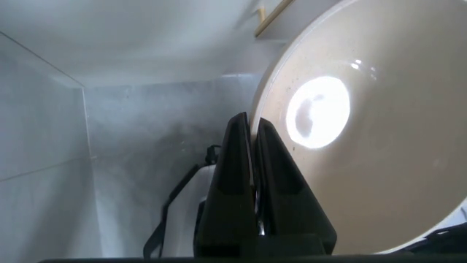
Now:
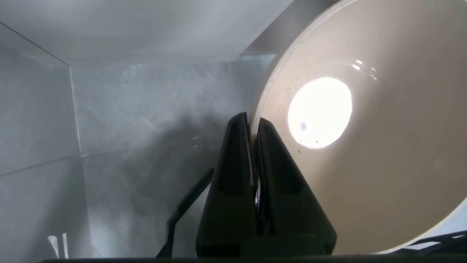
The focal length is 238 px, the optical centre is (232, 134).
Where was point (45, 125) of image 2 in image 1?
[67, 133]
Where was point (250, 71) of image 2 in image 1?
[230, 87]
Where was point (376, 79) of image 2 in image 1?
moved
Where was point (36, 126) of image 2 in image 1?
[62, 135]
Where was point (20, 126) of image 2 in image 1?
[53, 135]
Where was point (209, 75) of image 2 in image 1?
[196, 91]
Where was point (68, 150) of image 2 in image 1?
[82, 152]
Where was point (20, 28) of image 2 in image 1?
[59, 68]
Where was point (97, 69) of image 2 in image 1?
[104, 88]
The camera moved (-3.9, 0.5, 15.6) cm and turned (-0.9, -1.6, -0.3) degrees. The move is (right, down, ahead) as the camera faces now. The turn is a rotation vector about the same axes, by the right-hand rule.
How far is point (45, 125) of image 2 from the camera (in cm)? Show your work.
In image 1: (67, 133)
Lens distortion: small
Without the rotation = (67, 133) rotated by (0.9, 1.6, 0.3) degrees = (77, 128)
Parallax in x = 77 - 45 = 32 px
Pixels from centre = 77 - 232 = -155 px
Depth = (focal length * move right - pixels from centre * move ahead) / parallax = (238 * (-3.9) - (-155) * 15.6) / 32 = (-928.2 - (-2418)) / 32 = 1489.8 / 32 = 46.6 cm
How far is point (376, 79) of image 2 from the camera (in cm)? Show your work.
In image 1: it moved, so can't triangulate
Depth ~ 15.7 cm
